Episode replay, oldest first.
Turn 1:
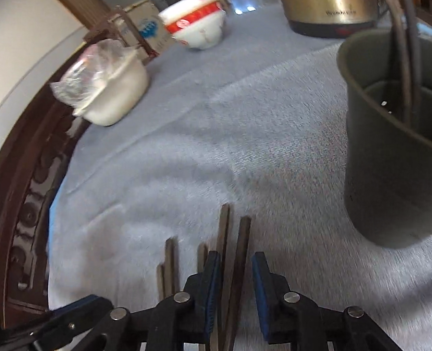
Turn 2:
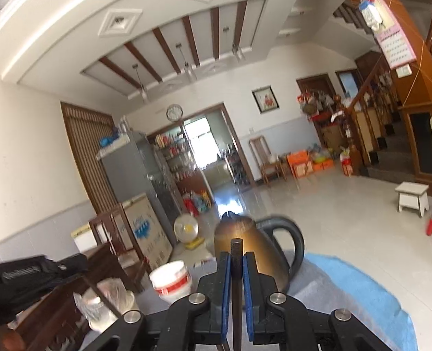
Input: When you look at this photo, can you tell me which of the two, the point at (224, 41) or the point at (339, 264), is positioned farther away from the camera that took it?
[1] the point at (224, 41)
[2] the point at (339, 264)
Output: 1
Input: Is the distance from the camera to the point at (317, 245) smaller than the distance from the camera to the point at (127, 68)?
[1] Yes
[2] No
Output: 1
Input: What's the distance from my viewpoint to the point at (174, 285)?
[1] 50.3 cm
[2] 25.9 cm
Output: 1
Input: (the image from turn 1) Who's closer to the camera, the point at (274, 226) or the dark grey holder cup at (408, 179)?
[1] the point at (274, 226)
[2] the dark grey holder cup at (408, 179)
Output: 2
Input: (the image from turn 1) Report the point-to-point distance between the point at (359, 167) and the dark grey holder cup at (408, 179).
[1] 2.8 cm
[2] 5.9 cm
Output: 1
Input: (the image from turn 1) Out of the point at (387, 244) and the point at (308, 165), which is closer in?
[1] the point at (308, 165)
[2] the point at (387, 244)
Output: 2
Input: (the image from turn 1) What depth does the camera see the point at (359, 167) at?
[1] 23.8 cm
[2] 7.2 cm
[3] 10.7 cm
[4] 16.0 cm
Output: 2
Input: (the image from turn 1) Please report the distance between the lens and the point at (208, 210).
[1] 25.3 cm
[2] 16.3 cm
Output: 2
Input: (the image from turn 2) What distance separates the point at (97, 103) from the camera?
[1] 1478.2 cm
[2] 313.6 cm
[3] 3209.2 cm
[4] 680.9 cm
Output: 2
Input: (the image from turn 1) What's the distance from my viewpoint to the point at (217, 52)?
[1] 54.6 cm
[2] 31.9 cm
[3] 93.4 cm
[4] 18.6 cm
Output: 2
